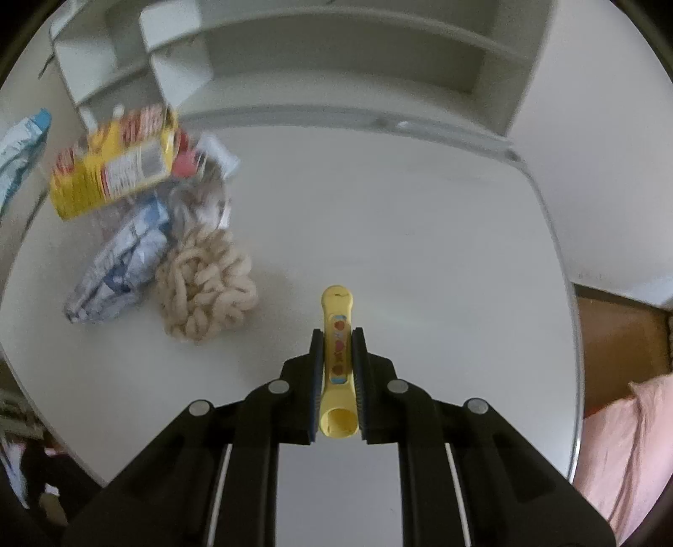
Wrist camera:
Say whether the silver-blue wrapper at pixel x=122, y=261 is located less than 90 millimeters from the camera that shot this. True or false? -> False.
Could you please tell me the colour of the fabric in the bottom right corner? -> Pink
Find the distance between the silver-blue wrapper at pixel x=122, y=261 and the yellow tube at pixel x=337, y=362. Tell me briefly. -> roughly 152 millimeters
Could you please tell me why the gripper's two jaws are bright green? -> The gripper's jaws are actually black, not bright green.
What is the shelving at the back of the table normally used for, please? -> Storing or displaying things
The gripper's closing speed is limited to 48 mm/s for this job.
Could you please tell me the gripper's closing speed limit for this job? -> 48 mm/s
